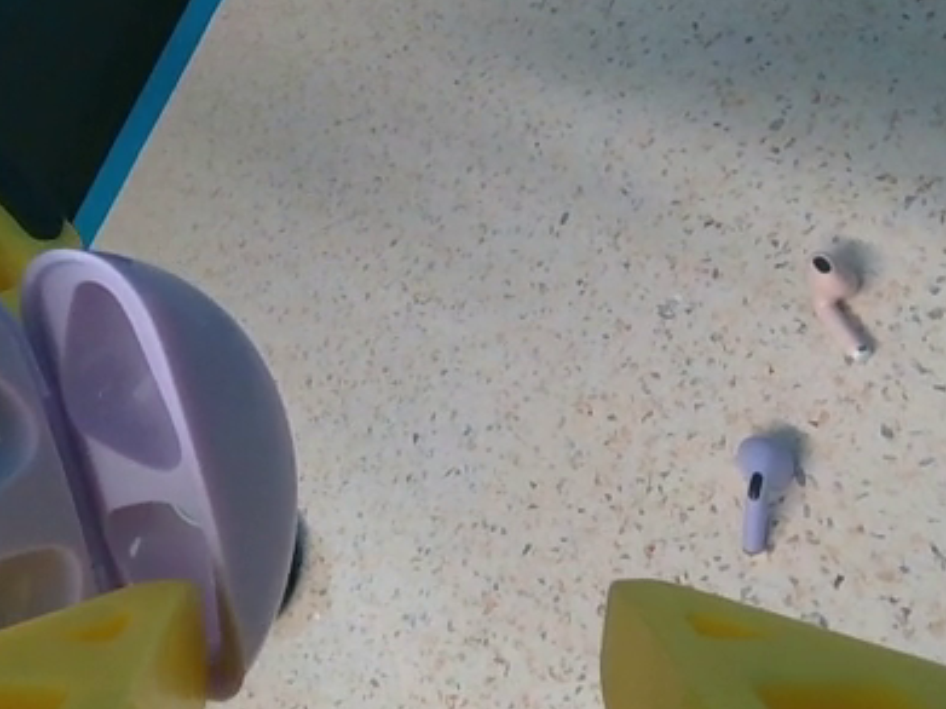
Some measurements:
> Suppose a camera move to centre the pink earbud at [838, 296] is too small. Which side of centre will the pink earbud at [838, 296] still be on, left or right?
Right
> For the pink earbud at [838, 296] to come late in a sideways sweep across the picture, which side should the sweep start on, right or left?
Left
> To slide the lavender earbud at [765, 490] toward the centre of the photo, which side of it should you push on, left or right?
Right
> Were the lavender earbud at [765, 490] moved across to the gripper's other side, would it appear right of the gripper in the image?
No
